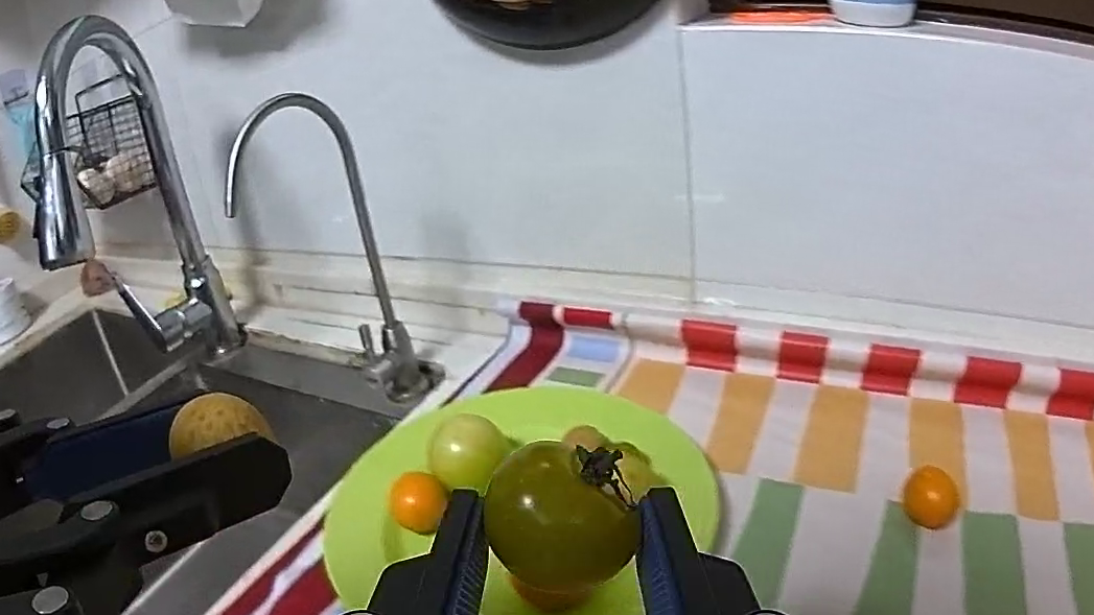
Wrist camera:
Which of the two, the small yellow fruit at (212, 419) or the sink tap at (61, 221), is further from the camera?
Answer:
The sink tap.
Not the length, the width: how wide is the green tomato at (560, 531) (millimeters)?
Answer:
28 millimetres
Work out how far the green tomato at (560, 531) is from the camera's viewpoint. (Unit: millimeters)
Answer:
Around 107 millimetres.
